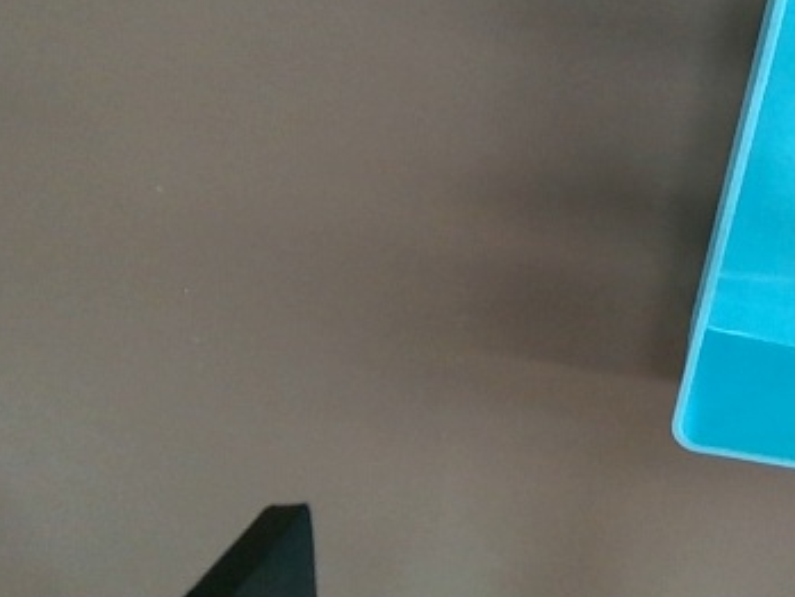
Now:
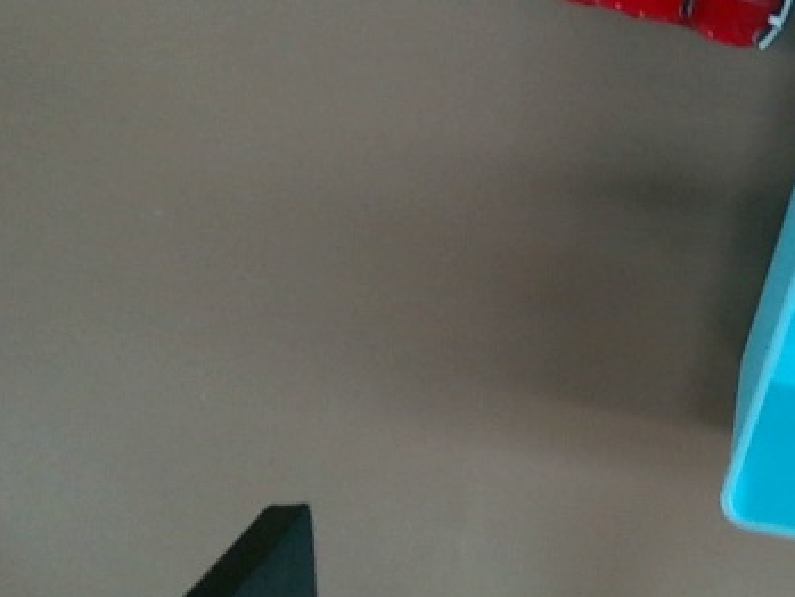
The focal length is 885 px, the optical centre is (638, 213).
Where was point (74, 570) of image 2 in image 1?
[72, 545]
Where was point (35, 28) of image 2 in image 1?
[45, 22]
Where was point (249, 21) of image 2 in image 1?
[241, 11]
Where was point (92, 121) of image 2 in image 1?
[96, 107]
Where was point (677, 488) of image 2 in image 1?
[640, 438]
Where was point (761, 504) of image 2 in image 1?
[710, 433]
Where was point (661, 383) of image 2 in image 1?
[622, 338]
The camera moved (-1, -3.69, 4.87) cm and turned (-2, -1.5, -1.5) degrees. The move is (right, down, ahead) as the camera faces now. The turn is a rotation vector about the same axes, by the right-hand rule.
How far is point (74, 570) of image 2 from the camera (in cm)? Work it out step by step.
In image 1: (72, 545)
Lens distortion: too large to triangulate
Estimated depth: about 57.8 cm
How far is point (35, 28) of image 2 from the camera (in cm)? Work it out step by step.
In image 1: (45, 22)
Lens distortion: too large to triangulate
Estimated depth: about 42.1 cm
